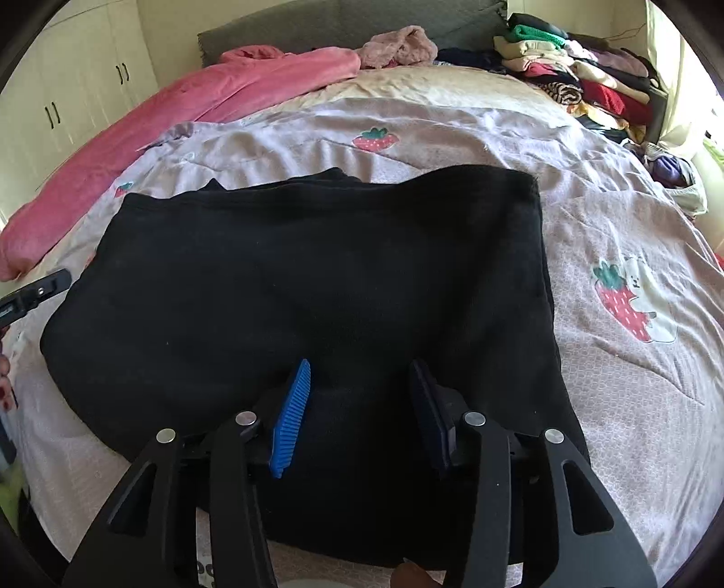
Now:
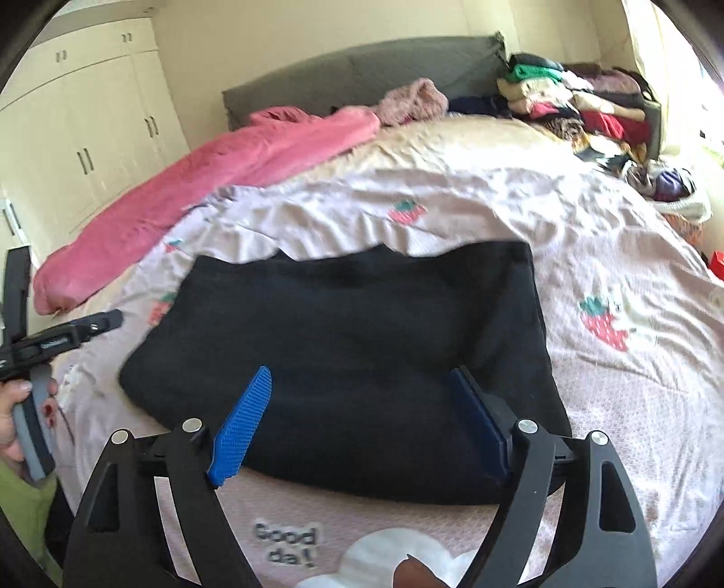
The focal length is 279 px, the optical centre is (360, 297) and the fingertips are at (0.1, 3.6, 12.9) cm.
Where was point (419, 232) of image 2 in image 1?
[388, 161]
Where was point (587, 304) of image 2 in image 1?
[601, 271]
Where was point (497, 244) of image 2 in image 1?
[493, 173]
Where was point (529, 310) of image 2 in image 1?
[536, 268]
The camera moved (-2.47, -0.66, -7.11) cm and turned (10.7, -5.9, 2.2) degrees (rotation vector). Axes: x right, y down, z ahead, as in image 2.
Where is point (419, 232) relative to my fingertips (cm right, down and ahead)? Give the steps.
In image 1: (388, 161)
Lens distortion: too large to triangulate
Estimated depth ~ 34.0 cm
Right of the camera ~ 7.5 cm
Down from the camera ~ -8.2 cm
Offset = (right, down, depth) - fingertips = (7.5, -8.2, 34.0) - (0.1, 3.6, 12.9) = (7.4, -11.8, 21.1) cm
Between the fingers? no
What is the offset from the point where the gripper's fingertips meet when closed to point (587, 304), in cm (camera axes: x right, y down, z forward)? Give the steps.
In image 1: (601, 271)
Lens distortion: noticeable, but triangulation still works here
Corrected for the turn = (601, 271) rotated by (-10.7, 5.9, -2.2) degrees = (655, 313)
Disparity in x = 655 - 587 = 68 px
Pixels from centre = 655 - 360 = 295 px
Depth = (focal length * move right - pixels from centre * move ahead) / disparity = (279 * (-2.47) - 295 * (-7.11)) / 68 = (-689.13 - (-2097.45)) / 68 = 1408.32 / 68 = 20.7 cm
Right of the camera ~ 22.4 cm
Down from the camera ~ 0.7 cm
Offset = (right, down, depth) - fingertips = (22.4, 0.7, 20.7) - (0.1, 3.6, 12.9) = (22.3, -2.9, 7.8) cm
Between the fingers? no
